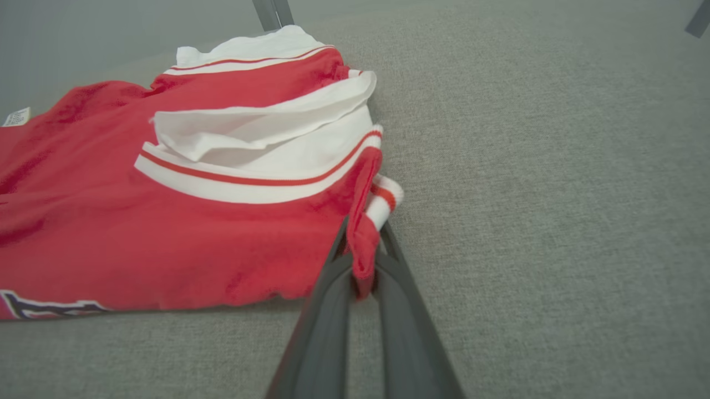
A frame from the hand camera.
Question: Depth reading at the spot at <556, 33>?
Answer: Looks like 22.7 cm.

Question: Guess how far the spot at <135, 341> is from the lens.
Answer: 12.6 cm.

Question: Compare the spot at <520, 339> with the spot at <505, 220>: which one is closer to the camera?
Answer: Looks like the spot at <520, 339>.

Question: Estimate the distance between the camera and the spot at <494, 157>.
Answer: The camera is 15.4 cm from the spot at <494, 157>.

